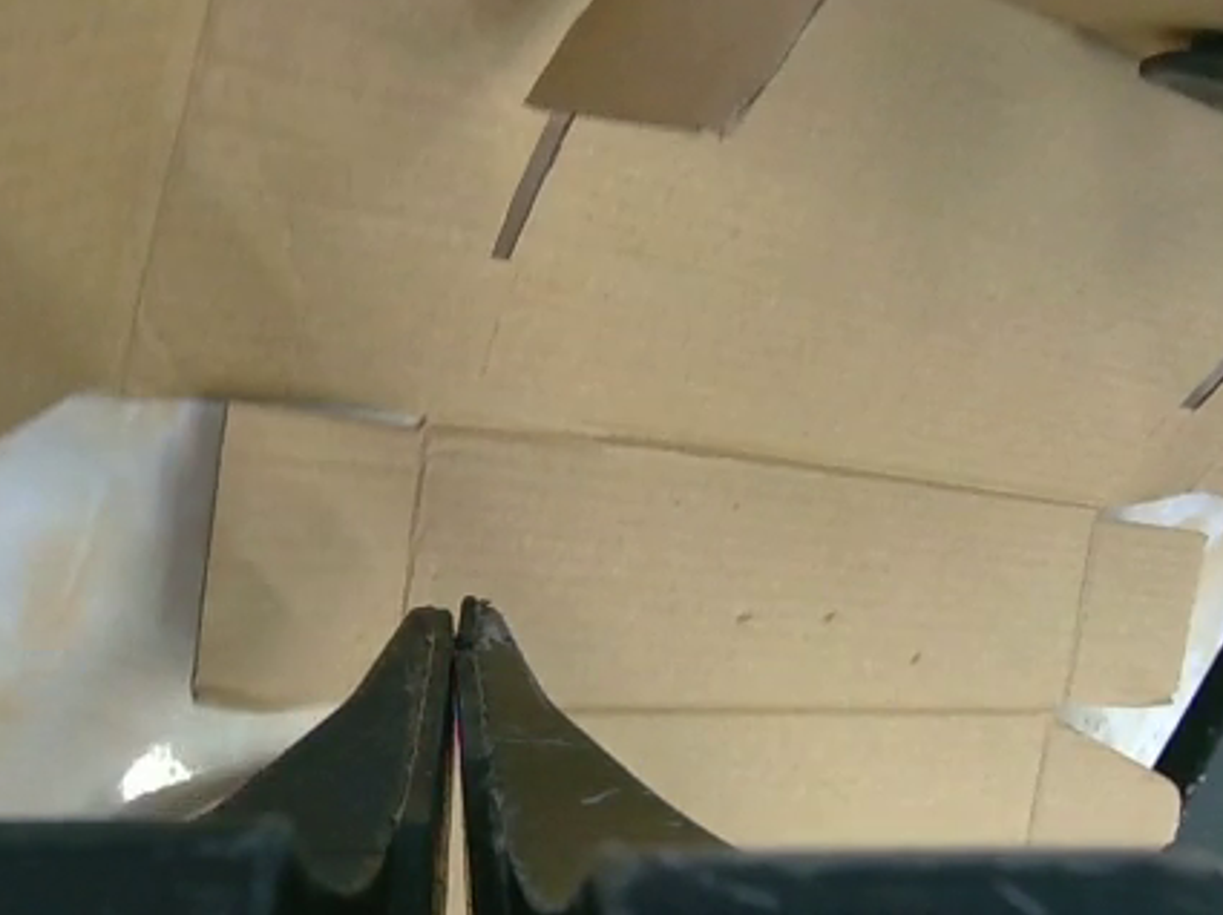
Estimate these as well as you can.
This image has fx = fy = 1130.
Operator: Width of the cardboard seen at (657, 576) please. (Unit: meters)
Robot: around 0.050 meters
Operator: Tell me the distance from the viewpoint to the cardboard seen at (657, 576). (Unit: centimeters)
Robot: around 21.1 centimeters
